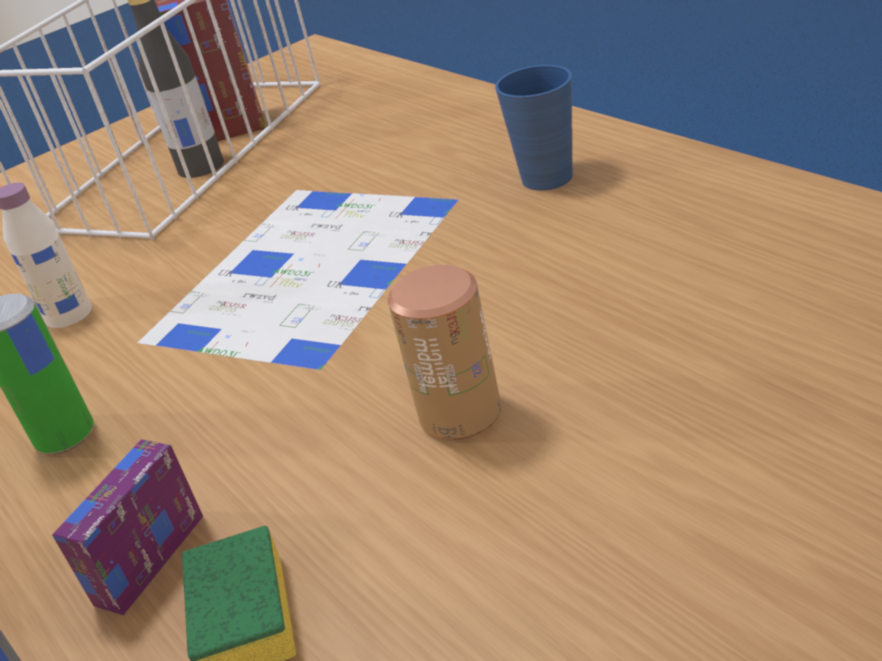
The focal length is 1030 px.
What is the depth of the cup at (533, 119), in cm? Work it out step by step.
Real size ≈ 12.8 cm
Endpoints: (533, 66), (535, 190)
Size in the image = sqrt((535 - 533)^2 + (190 - 66)^2) = 124 px
Depth = focal length * real size / size in the image = 1030 * 12.8 / 124 = 106.3 cm
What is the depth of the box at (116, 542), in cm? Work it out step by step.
Real size ≈ 10.1 cm
Endpoints: (80, 582), (183, 472)
Size in the image = sqrt((183 - 80)^2 + (582 - 472)^2) = 151 px
Depth = focal length * real size / size in the image = 1030 * 10.1 / 151 = 68.9 cm
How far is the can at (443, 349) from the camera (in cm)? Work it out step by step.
Real size ≈ 13.2 cm
Endpoints: (427, 267), (461, 437)
Size in the image = sqrt((461 - 427)^2 + (437 - 267)^2) = 173 px
Depth = focal length * real size / size in the image = 1030 * 13.2 / 173 = 78.6 cm
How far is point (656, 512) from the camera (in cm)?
69.0
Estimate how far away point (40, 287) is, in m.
1.012
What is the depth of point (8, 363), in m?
0.809
